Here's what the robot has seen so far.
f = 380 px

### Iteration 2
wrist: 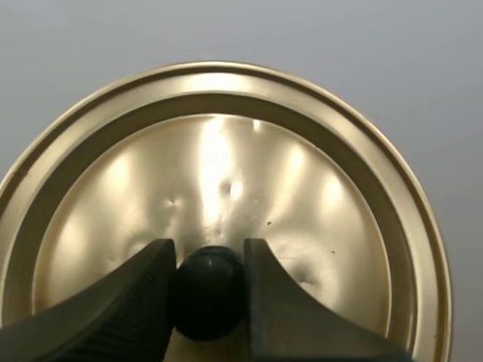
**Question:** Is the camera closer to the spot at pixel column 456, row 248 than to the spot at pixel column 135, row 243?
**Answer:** No


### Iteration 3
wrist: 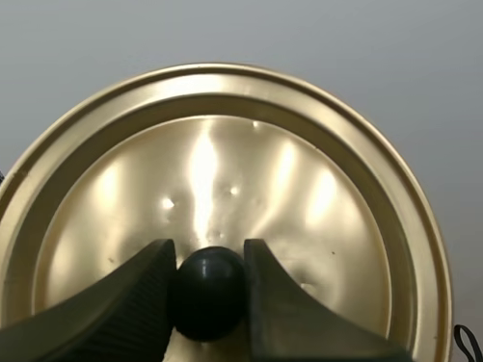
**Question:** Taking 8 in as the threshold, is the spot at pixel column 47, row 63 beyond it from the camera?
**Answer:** Yes


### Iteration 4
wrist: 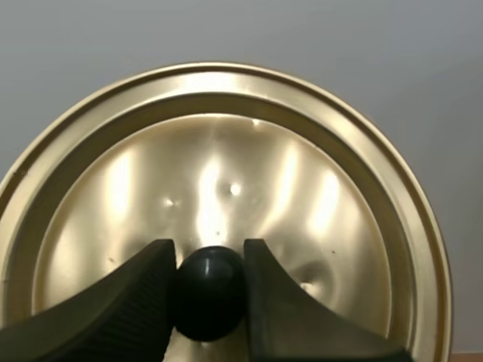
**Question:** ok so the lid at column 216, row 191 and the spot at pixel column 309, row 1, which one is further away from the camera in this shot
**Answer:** spot at pixel column 309, row 1

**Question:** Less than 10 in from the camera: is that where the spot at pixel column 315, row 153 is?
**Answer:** Yes

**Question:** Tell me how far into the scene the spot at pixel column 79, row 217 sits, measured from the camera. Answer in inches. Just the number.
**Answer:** 6.0


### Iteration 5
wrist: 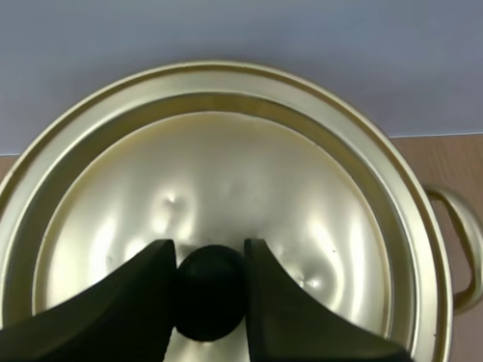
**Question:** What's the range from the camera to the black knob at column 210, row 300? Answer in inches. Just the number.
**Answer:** 4.6

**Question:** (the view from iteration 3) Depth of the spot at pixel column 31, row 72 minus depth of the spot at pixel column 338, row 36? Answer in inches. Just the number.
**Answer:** 4.0

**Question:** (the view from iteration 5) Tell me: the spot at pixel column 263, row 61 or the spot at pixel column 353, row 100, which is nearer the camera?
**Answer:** spot at pixel column 263, row 61

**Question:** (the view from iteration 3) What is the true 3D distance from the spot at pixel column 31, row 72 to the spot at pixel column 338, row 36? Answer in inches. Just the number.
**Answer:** 16.3

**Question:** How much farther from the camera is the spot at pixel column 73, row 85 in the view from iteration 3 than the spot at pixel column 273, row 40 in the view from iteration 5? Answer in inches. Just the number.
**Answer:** 14.4

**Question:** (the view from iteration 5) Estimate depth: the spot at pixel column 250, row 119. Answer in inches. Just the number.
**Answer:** 6.2

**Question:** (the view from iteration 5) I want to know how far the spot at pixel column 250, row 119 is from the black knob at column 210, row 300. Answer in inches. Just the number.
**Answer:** 3.0

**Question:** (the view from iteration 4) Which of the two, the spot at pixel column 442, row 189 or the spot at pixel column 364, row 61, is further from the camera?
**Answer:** spot at pixel column 442, row 189

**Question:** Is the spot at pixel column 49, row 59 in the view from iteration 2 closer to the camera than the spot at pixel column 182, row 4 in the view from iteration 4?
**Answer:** No

